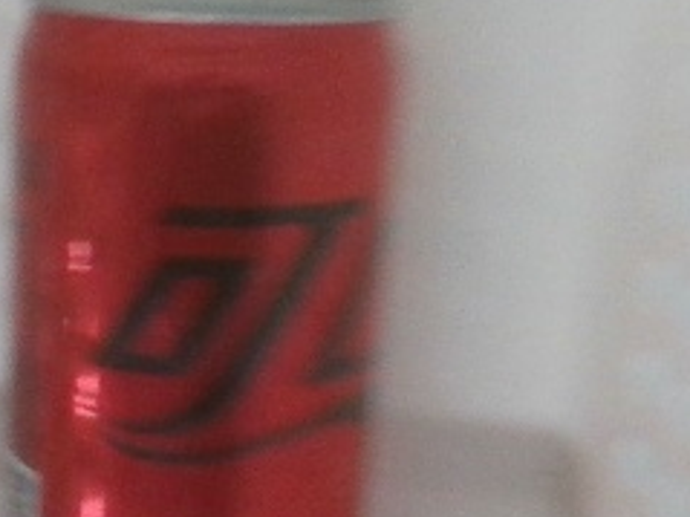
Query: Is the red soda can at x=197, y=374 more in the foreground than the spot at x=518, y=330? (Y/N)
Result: Y.
